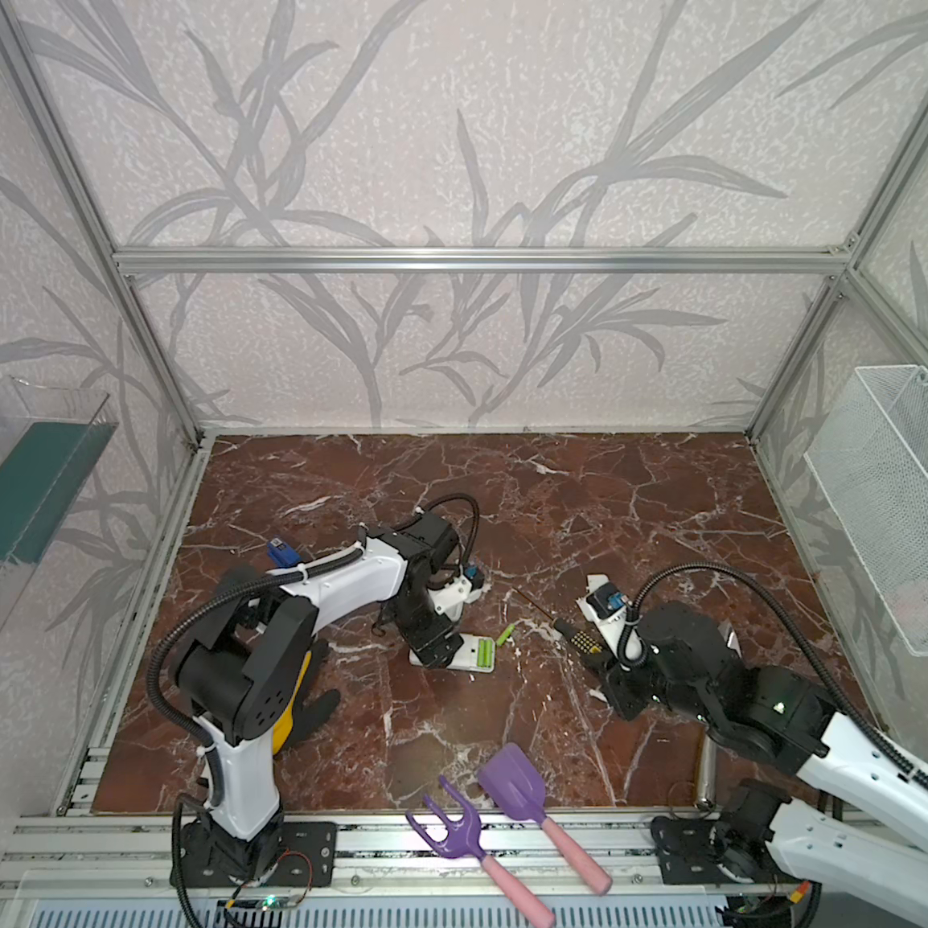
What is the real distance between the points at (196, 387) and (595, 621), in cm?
92.4
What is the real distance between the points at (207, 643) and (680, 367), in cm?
101.4
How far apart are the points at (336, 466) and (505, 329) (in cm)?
42.9
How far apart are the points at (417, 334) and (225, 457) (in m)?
0.471
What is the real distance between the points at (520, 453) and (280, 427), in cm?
52.4
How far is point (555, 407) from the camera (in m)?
1.250
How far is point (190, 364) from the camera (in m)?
1.155
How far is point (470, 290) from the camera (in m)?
1.046
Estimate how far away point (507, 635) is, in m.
0.952
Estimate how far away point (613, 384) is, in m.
1.214
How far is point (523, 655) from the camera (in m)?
0.939
